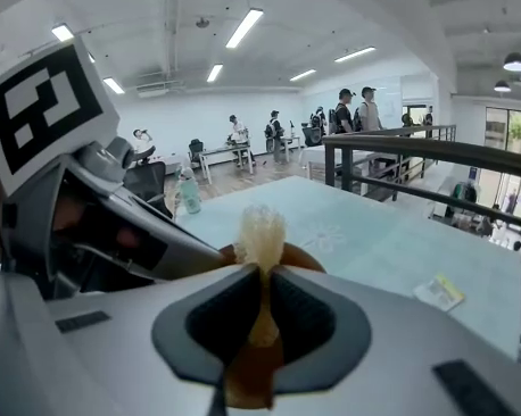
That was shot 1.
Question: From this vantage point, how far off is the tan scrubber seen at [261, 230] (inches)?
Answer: ~4.4 inches

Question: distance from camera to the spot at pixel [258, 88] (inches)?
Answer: ~205.3 inches

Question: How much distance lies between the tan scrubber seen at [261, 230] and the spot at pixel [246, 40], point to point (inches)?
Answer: ~200.6 inches

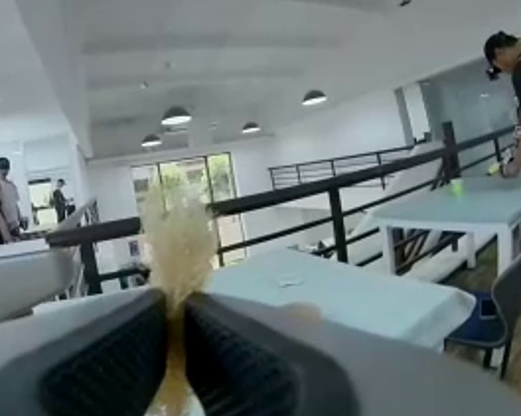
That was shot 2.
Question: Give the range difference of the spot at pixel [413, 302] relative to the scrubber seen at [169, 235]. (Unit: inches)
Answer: ~25.9 inches

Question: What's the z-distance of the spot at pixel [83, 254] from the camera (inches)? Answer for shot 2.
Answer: ~44.9 inches

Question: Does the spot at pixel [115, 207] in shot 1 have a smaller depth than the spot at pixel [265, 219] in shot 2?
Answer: yep

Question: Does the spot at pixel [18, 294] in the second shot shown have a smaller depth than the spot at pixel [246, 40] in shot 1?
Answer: yep

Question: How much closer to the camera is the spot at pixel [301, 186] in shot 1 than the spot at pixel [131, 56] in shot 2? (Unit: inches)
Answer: 128.9 inches

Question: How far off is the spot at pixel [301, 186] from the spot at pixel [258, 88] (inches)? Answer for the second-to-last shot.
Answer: ~234.3 inches

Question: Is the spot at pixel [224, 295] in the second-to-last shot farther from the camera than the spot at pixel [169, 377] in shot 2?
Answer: nope

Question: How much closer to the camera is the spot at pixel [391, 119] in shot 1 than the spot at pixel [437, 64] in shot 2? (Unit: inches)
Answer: 41.2 inches

